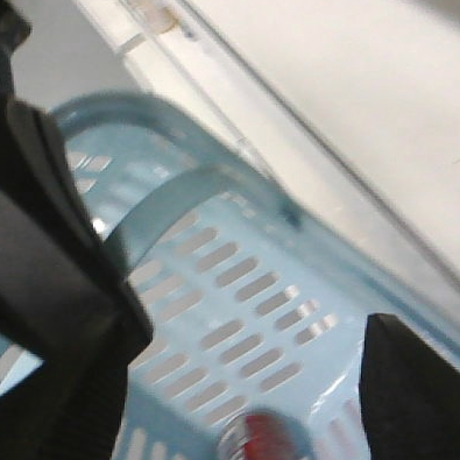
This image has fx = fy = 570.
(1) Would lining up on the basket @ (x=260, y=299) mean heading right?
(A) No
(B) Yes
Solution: (B)
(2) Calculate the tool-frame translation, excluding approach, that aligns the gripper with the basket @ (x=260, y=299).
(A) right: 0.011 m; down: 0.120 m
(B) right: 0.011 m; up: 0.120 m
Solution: (A)
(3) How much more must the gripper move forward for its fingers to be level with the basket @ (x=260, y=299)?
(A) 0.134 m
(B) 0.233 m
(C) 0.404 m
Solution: (B)
